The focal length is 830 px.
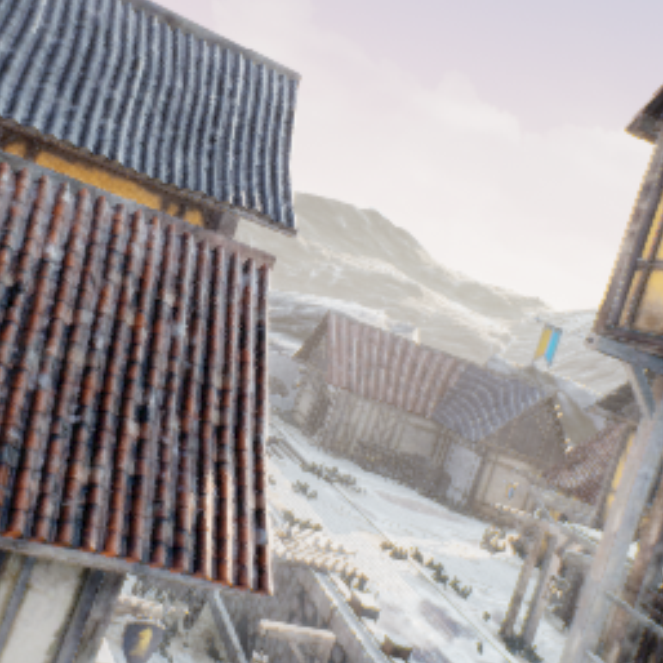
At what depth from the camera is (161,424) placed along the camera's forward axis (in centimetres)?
812

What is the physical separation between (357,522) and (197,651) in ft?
23.8

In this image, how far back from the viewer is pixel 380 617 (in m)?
19.4

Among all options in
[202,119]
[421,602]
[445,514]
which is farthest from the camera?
[445,514]

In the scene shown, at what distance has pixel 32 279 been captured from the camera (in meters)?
7.93

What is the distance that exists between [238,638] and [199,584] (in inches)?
633

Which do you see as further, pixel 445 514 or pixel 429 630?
pixel 445 514

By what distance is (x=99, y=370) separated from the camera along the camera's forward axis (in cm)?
797

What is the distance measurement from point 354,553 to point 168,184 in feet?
46.6

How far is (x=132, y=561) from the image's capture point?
731 centimetres

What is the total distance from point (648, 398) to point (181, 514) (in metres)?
6.80

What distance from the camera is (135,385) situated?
8094 millimetres

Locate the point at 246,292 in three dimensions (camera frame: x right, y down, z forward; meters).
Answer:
(-1.03, -0.48, 9.56)

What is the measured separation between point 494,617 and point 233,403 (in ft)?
54.2

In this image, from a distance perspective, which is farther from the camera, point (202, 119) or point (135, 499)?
point (202, 119)

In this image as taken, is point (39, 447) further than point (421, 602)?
No

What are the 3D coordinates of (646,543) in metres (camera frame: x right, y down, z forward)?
(4.12, 2.74, 12.00)

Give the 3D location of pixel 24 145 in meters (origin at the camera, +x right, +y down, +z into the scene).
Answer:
(-4.53, -2.73, 11.46)

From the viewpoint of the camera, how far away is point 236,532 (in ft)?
26.5

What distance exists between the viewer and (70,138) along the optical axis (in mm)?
11272

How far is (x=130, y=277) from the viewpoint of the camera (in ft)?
28.2

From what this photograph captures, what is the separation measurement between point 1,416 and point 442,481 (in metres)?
31.3

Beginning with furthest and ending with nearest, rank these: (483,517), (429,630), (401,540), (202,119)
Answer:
(483,517), (401,540), (429,630), (202,119)
